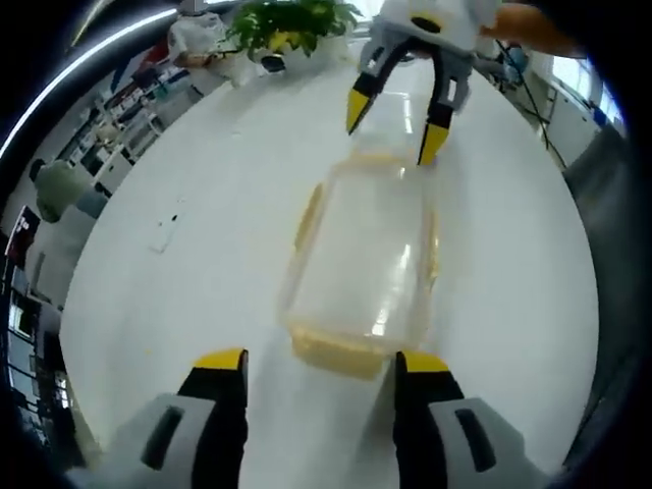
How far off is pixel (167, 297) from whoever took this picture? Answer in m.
The distance from the camera to pixel (167, 297) comes out to 0.19 m.
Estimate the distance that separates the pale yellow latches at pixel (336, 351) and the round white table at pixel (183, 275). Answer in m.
The actual distance between the pale yellow latches at pixel (336, 351) and the round white table at pixel (183, 275) is close to 0.18 m.
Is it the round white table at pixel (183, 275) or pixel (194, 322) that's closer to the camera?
For the round white table at pixel (183, 275) versus pixel (194, 322), closer to the camera is pixel (194, 322).
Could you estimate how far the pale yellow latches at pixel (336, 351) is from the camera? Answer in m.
Seen from the camera, the pale yellow latches at pixel (336, 351) lie at a depth of 0.14 m.
